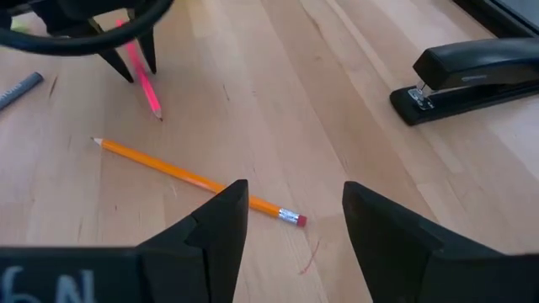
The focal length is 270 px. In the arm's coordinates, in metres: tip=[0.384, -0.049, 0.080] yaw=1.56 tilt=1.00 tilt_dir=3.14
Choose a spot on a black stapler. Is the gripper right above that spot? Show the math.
Black stapler: at (477, 74)
Spot straight below the gripper: (288, 255)
Error right in the image: about 0.148 m
Error up in the image: about 0.119 m
Image right, in the arm's axes = (cos(yaw), sin(yaw)) = (cos(1.56), sin(1.56)) = (0.011, 1.000)
Image up, in the arm's axes = (-sin(yaw), cos(yaw)) = (-1.000, 0.011)
Move = error right * image right + error up * image up = 0.148 * (0.011, 1.000) + 0.119 * (-1.000, 0.011) = (-0.117, 0.149) m
Target = tip + move = (0.384, -0.049) + (-0.117, 0.149) = (0.267, 0.100) m
Length of the move = sqrt((-0.117)^2 + 0.149^2) = 0.189 m
Lined up (within 0.02 m)? 0.189 >= 0.02, so no
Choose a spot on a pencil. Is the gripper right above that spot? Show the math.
Pencil: at (258, 204)
Spot straight below the gripper: (288, 255)
Error right in the image: about -0.019 m
Error up in the image: about 0.034 m
Image right, in the arm's axes = (cos(yaw), sin(yaw)) = (cos(1.56), sin(1.56)) = (0.011, 1.000)
Image up, in the arm's axes = (-sin(yaw), cos(yaw)) = (-1.000, 0.011)
Move = error right * image right + error up * image up = -0.019 * (0.011, 1.000) + 0.034 * (-1.000, 0.011) = (-0.034, -0.019) m
Target = tip + move = (0.384, -0.049) + (-0.034, -0.019) = (0.350, -0.068) m
Length of the move = sqrt((-0.034)^2 + (-0.019)^2) = 0.039 m
Lined up (within 0.02 m)? 0.039 >= 0.02, so no
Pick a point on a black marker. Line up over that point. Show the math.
Black marker: at (10, 96)
Spot straight below the gripper: (288, 255)
Error right in the image: about -0.254 m
Error up in the image: about 0.140 m
Image right, in the arm's axes = (cos(yaw), sin(yaw)) = (cos(1.56), sin(1.56)) = (0.011, 1.000)
Image up, in the arm's axes = (-sin(yaw), cos(yaw)) = (-1.000, 0.011)
Move = error right * image right + error up * image up = -0.254 * (0.011, 1.000) + 0.140 * (-1.000, 0.011) = (-0.143, -0.252) m
Target = tip + move = (0.384, -0.049) + (-0.143, -0.252) = (0.241, -0.301) m
Length of the move = sqrt((-0.143)^2 + (-0.252)^2) = 0.290 m
Lined up before the move (within 0.02 m)? 0.290 >= 0.02, so no
